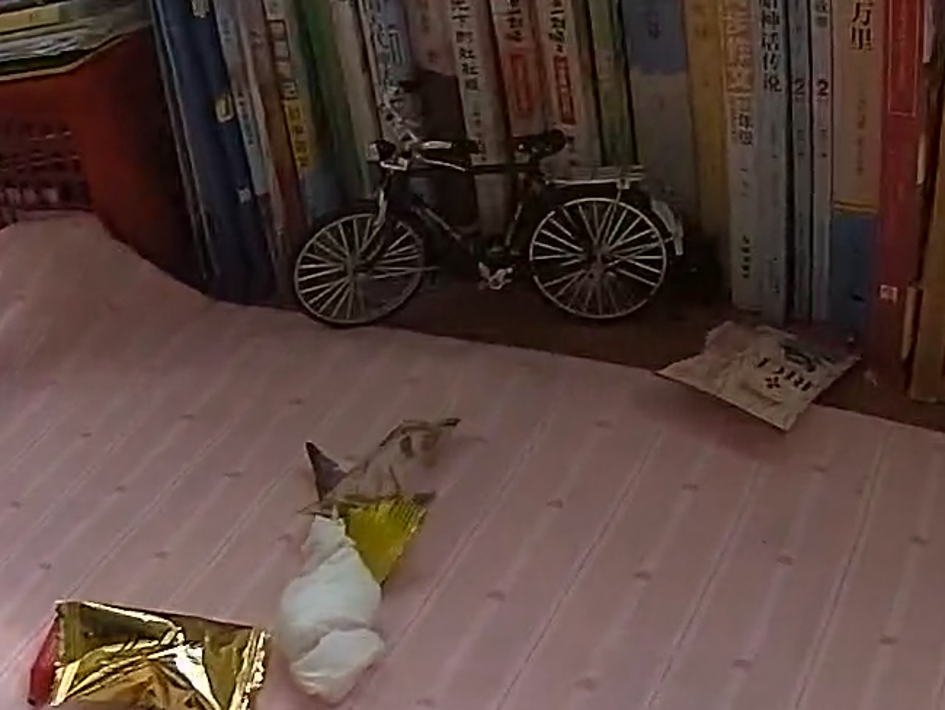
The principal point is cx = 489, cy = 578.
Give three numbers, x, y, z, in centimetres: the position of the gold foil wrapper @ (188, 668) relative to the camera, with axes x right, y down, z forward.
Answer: (-8.9, 5.6, 34.7)
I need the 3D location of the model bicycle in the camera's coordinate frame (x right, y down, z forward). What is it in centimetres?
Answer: (5.8, -11.2, 46.0)
